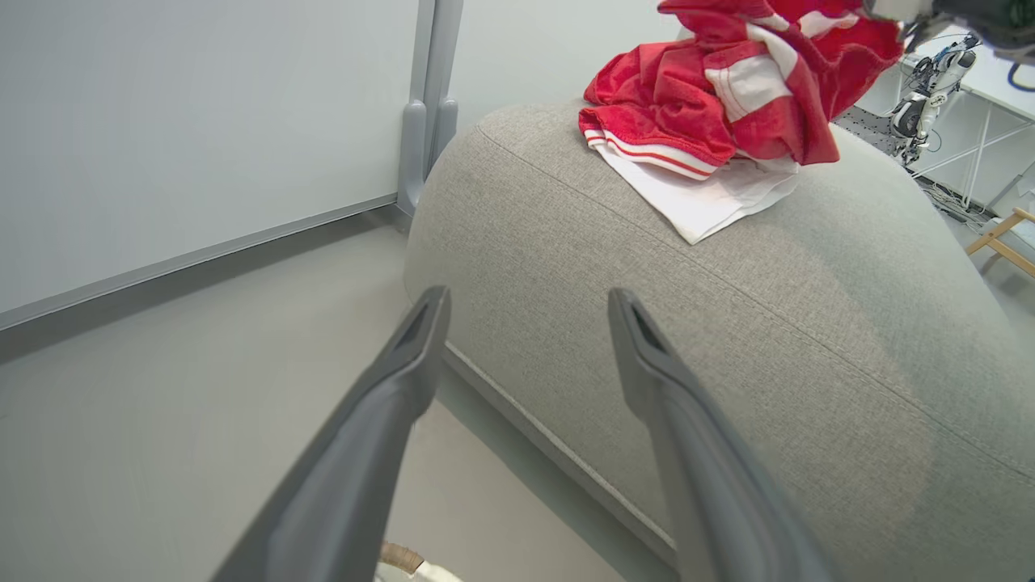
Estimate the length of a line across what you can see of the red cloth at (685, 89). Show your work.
Actual span: about 23.1 cm
Opposite edges: (586, 89), (867, 89)
Span in the image = 867 - 586 = 281 px
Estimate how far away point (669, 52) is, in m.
0.308
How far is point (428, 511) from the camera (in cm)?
39.7
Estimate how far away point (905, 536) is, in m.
0.223
